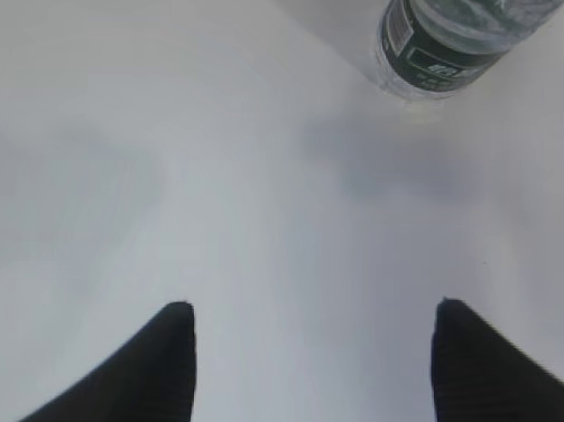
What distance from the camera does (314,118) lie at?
28.6 centimetres

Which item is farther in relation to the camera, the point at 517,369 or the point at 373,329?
the point at 373,329

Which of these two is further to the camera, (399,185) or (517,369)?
(399,185)

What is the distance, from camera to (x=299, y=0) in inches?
11.42

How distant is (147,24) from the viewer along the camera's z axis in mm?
287

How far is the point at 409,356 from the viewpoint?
28.0 centimetres

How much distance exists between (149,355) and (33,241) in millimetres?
210

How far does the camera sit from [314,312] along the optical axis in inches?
11.02

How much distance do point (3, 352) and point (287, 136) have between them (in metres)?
0.173

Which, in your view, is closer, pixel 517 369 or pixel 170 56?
pixel 517 369

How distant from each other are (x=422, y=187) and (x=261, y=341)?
0.114 metres

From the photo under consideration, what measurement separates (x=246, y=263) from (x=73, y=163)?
0.328ft

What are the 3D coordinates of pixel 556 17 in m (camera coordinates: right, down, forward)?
(0.149, -0.105, 0.293)

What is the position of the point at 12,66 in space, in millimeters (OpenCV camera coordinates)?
(-135, -73, 284)

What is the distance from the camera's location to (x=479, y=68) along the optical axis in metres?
0.229

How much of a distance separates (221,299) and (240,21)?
0.474ft

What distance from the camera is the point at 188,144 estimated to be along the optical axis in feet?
0.931

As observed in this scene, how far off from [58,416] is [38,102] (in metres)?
0.240

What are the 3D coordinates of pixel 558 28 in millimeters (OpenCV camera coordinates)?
(150, -99, 293)

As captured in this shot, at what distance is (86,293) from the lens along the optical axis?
0.278 metres

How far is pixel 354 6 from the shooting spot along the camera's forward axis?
0.291 meters
